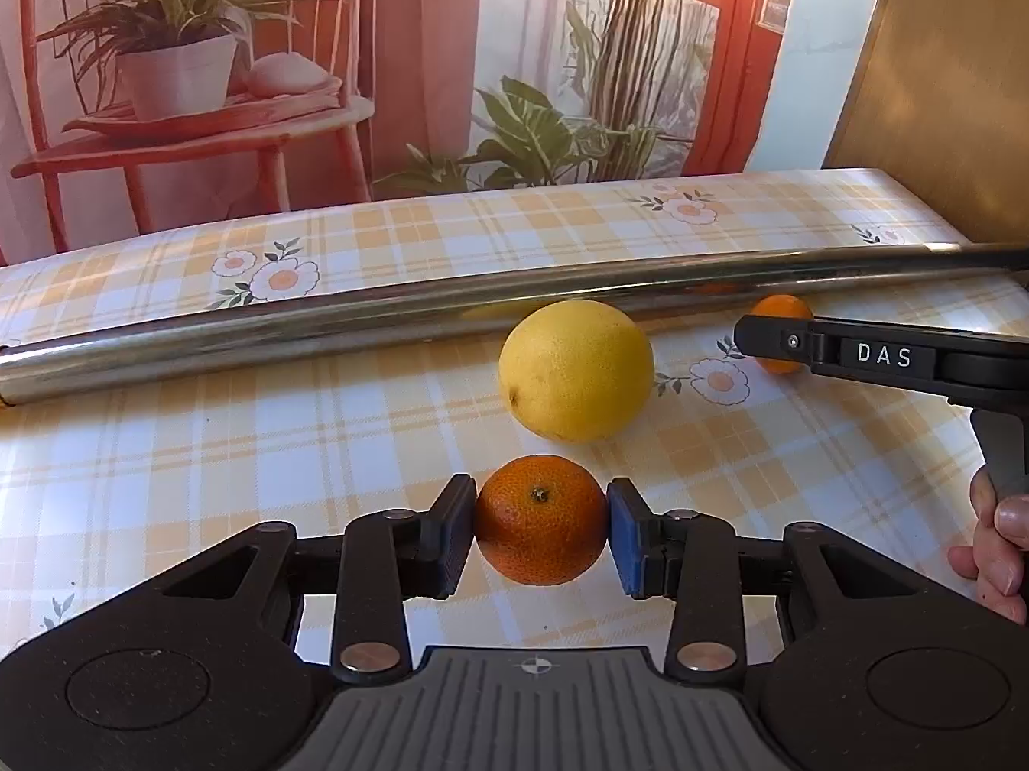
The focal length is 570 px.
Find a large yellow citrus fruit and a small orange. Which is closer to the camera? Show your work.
Large yellow citrus fruit: pixel (576, 369), depth ≈ 19.8 cm
Small orange: pixel (541, 510), depth ≈ 12.9 cm
Depths: 12.9 < 19.8
Answer: small orange
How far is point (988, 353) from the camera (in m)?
0.135
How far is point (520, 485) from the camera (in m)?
0.133
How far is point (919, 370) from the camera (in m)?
0.152
